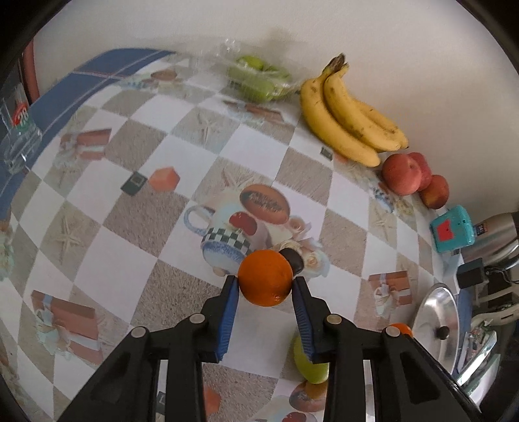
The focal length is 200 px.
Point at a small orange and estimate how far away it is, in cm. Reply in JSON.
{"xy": [265, 274], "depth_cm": 11.3}
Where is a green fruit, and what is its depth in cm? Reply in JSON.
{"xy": [314, 372], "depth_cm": 12.1}
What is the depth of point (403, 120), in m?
0.286
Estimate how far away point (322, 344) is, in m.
0.068
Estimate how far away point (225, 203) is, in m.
0.183
